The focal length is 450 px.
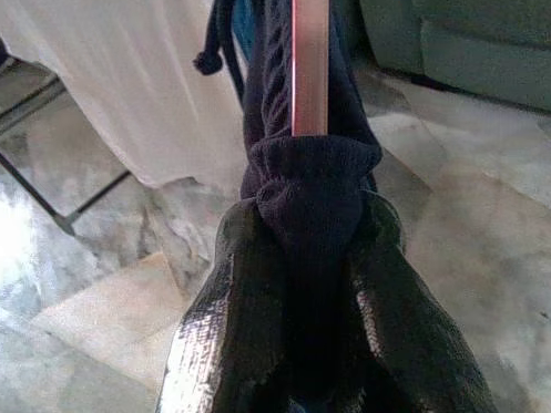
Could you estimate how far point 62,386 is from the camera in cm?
92.4

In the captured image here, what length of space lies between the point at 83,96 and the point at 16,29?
0.528 ft

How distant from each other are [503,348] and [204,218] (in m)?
0.734

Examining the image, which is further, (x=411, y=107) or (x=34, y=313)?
(x=411, y=107)

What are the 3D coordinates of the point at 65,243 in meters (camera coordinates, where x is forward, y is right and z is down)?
(1.196, -0.570, 0.099)

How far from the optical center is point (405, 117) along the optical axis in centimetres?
132.0

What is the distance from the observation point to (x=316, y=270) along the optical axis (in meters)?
0.071

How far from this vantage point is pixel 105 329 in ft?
3.264

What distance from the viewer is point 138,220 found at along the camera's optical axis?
47.11 inches

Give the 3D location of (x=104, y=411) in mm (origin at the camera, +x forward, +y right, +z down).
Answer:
(874, -338, 405)

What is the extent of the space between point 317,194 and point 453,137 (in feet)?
4.170

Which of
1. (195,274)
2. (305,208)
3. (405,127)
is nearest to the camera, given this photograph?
(305,208)

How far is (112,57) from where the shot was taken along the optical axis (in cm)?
80.1

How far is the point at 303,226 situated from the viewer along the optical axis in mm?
70

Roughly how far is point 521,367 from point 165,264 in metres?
0.784

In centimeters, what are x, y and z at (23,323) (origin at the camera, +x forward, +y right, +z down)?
(104.5, -59.8, 27.9)

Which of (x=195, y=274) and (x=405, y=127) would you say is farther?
(x=405, y=127)

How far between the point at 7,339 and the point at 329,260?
3.889 feet

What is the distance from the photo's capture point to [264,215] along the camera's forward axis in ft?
0.247

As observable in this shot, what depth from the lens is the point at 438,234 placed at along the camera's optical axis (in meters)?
1.031

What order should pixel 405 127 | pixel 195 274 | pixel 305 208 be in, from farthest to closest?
pixel 405 127 > pixel 195 274 > pixel 305 208

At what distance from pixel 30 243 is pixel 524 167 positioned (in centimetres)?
132.8

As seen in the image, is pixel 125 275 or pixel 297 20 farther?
pixel 125 275
